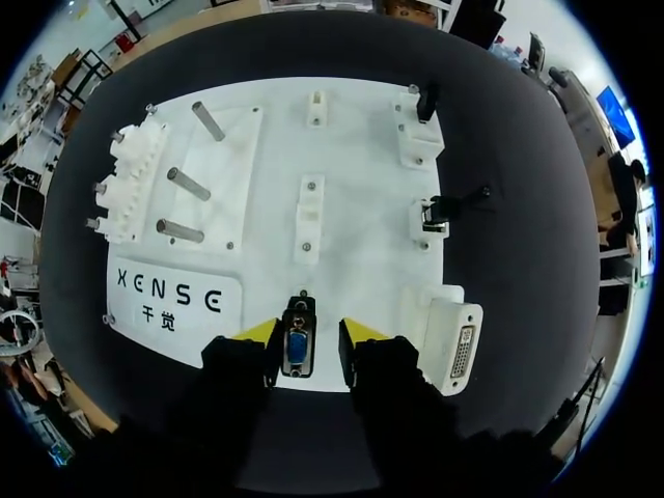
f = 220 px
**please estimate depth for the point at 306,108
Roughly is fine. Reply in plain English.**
The scene depth at the point at 306,108 is 15 centimetres.

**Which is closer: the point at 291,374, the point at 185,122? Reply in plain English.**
Of the point at 291,374 and the point at 185,122, the shallower in depth is the point at 291,374.

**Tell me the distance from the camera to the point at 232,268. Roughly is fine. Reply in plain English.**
The point at 232,268 sits 14 centimetres from the camera.

